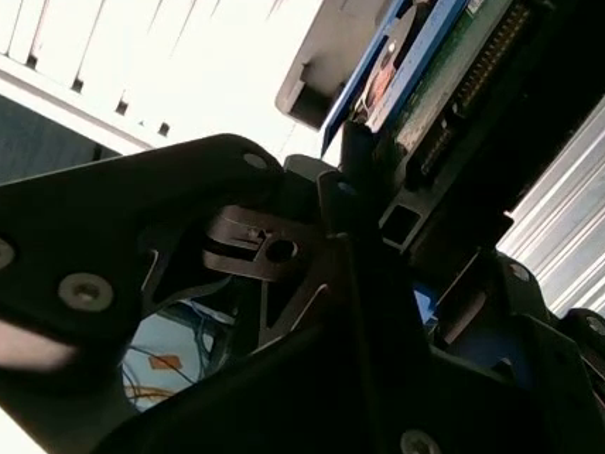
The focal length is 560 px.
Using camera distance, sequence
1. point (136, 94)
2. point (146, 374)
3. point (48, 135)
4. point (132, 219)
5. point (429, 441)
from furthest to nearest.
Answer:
point (146, 374) > point (48, 135) > point (136, 94) > point (132, 219) > point (429, 441)

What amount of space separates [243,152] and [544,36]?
0.206ft

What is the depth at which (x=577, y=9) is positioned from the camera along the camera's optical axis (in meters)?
0.099

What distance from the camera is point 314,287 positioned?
10.1 centimetres

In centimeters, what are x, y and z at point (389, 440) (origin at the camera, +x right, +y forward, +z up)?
(1.1, 6.7, -2.6)

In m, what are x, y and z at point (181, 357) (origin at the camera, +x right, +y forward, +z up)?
(-0.345, 1.656, -0.376)

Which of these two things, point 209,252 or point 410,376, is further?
point 209,252

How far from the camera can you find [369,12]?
1.427 ft

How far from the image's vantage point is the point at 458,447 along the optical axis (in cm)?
7.0

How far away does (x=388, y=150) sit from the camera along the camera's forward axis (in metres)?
0.145

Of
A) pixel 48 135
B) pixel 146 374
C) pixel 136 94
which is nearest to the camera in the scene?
pixel 136 94

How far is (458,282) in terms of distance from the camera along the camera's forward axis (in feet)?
0.419

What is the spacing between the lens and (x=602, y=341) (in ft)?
0.363

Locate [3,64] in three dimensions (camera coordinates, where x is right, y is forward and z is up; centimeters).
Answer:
(-25.2, 49.8, 13.8)

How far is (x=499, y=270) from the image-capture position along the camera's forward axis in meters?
0.119

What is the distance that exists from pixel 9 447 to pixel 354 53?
1.398ft

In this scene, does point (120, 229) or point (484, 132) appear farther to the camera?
point (484, 132)

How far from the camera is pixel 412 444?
0.068m

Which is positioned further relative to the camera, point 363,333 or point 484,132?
point 484,132

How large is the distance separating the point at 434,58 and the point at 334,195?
0.182 ft

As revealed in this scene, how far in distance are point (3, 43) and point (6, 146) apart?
3.652 ft

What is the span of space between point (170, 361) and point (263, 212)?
165.1 cm

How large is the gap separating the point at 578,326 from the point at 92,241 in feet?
0.318
